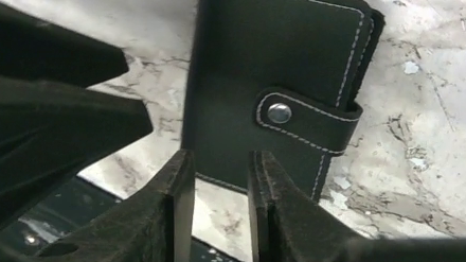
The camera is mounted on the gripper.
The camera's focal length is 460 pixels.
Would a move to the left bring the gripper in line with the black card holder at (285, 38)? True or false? False
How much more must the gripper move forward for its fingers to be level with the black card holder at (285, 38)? Approximately 0.055 m.
